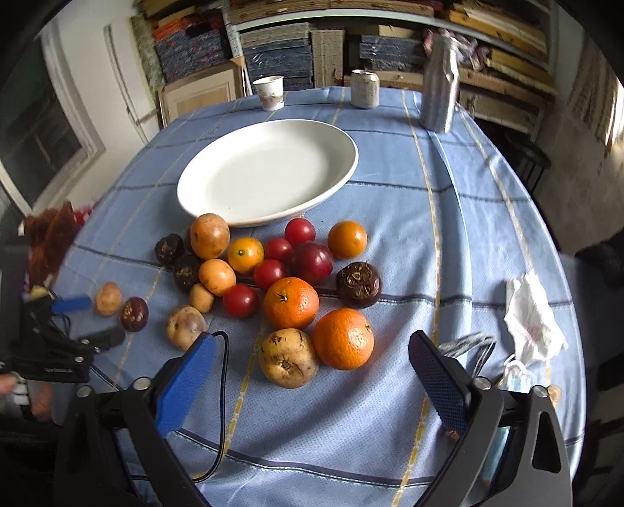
which is nearer, the paper cup or the orange
the orange

Compared to 2 cm, is the orange wider? Reply YES or NO.
YES

From this vantage point, how far off is the can in cm? A rough figure will do.
41 cm

Pick the nearer of the yellow-brown fruit and the metal bottle.
the yellow-brown fruit

